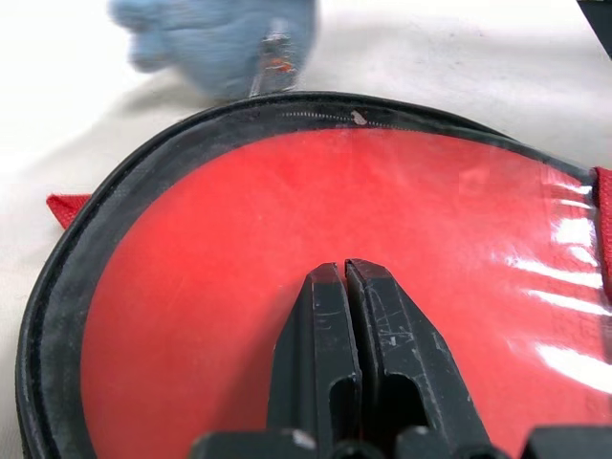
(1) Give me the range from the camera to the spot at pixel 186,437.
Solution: 8.5 cm.
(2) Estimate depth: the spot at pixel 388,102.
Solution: 15.2 cm.
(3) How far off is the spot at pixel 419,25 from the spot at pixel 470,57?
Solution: 5.0 cm.
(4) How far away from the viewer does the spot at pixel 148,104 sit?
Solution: 19.8 cm.
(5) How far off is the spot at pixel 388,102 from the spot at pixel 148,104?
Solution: 12.7 cm.
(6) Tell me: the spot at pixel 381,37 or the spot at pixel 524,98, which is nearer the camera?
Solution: The spot at pixel 524,98.
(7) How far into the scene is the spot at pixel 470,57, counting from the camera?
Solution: 24.7 cm.
